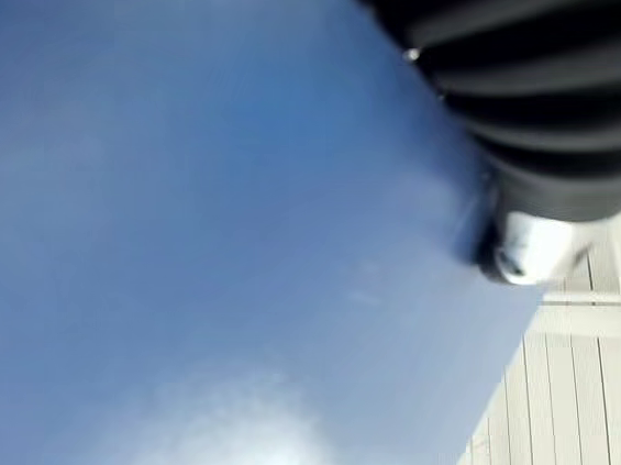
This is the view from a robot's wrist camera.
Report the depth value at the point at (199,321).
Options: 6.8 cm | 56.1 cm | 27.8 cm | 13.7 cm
6.8 cm
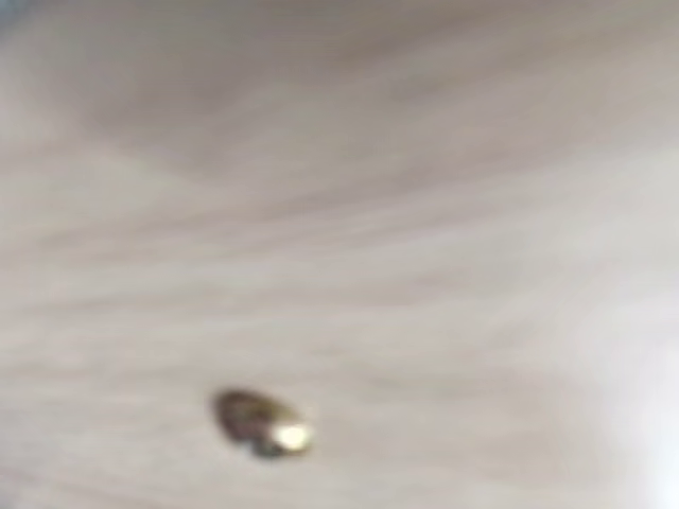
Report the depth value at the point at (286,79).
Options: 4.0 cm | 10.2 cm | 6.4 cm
6.4 cm
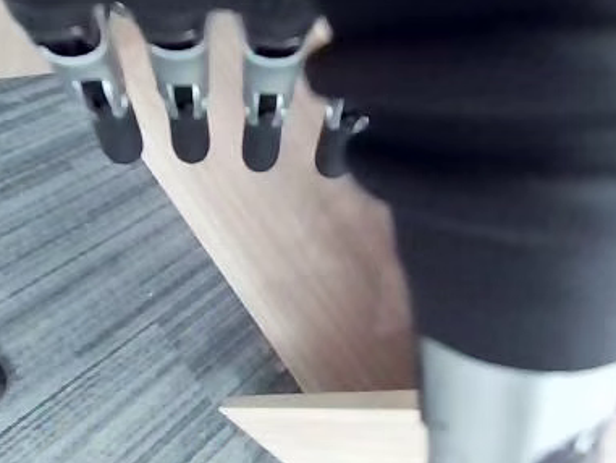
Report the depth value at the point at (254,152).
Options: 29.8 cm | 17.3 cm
17.3 cm
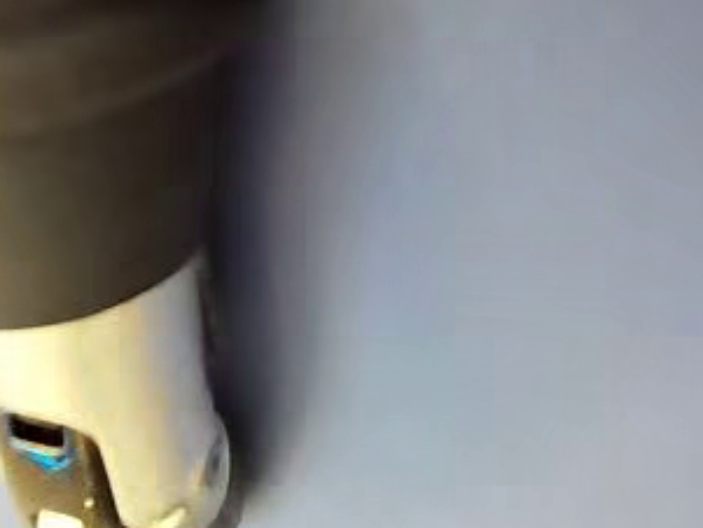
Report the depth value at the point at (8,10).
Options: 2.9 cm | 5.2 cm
5.2 cm
